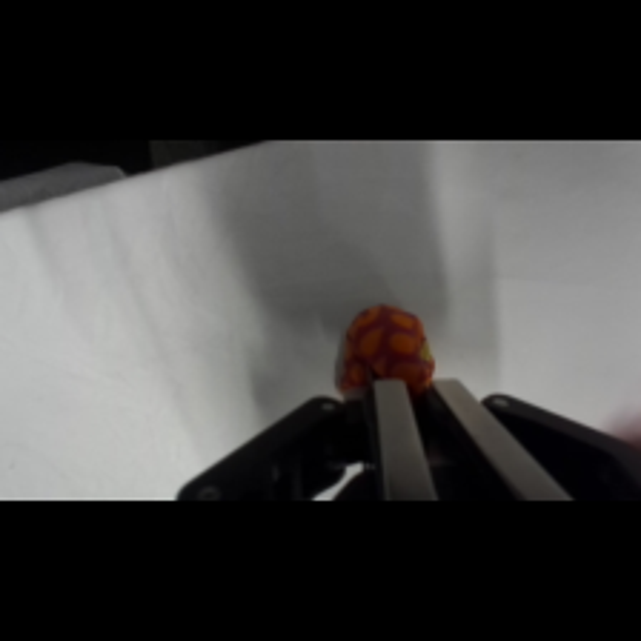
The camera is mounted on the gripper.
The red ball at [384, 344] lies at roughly 139 millimeters from the camera.
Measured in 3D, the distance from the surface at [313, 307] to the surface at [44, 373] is 152 millimeters.
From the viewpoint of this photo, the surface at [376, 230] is 165 millimeters away.
